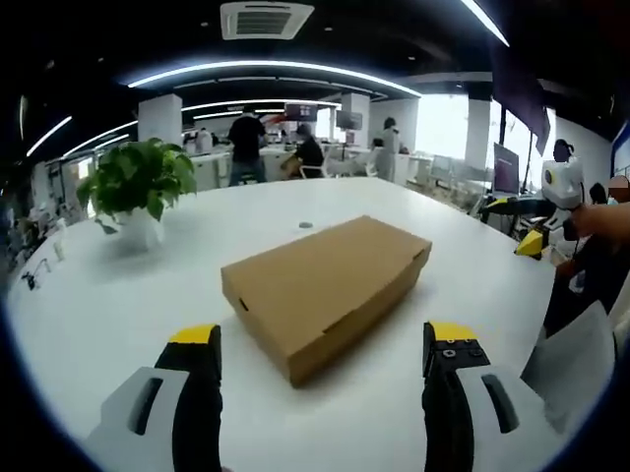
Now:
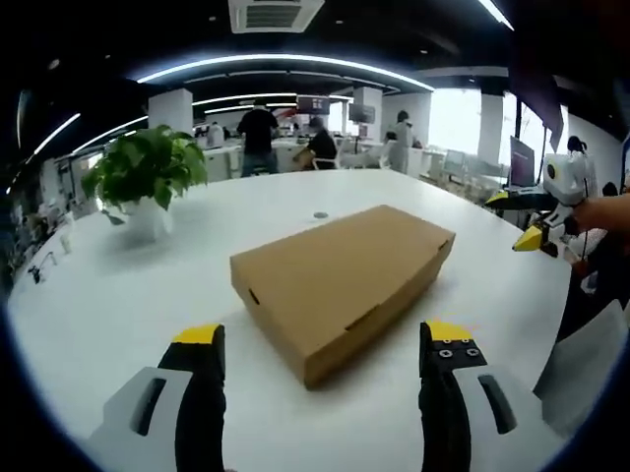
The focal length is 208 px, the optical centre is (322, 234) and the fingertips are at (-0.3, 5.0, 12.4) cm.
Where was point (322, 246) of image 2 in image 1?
[306, 257]
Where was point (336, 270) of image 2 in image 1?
[317, 280]
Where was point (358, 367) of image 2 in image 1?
[339, 368]
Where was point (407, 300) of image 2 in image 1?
[384, 305]
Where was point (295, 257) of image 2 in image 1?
[281, 268]
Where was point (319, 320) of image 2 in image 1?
[303, 325]
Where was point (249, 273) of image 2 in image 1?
[239, 284]
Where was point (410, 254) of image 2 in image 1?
[388, 262]
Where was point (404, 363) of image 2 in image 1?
[382, 366]
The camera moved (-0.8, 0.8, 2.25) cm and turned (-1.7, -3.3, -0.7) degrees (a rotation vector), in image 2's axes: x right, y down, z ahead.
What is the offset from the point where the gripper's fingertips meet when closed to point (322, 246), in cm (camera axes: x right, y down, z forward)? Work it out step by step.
In image 1: (306, 257)
Lens distortion: small
With the camera's turn undone = (306, 257) rotated by (1.7, 3.3, 0.7) degrees = (318, 251)
Disparity in y = 251 - 246 = 5 px, too small to triangulate
Depth ≈ 25.5 cm
Right of the camera = (x - centre x) × depth / focal length = (322 - 322) × 25.5 / 208 = 0.0 cm
Down from the camera = (y - centre y) × depth / focal length = (246 - 234) × 25.5 / 208 = 1.5 cm
From the fingertips = (right, down, depth) - fingertips = (0.0, 1.5, 25.5) - (-0.3, 5.0, 12.4) = (0.3, -3.5, 13.1) cm
Between the fingers? no
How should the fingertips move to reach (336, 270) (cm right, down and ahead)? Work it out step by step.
In image 1: (317, 280)
Lens distortion: small
With the camera's turn undone = (317, 280) rotated by (1.7, 3.3, 0.7) degrees = (328, 274)
Disparity in x = 328 - 336 = -8 px, too small to triangulate
Depth ≈ 21.4 cm
Right of the camera = (x - centre x) × depth / focal length = (336 - 322) × 21.4 / 208 = 1.4 cm
Down from the camera = (y - centre y) × depth / focal length = (270 - 234) × 21.4 / 208 = 3.7 cm
From the fingertips = (right, down, depth) - fingertips = (1.4, 3.7, 21.4) - (-0.3, 5.0, 12.4) = (1.7, -1.3, 9.0) cm
Between the fingers? no
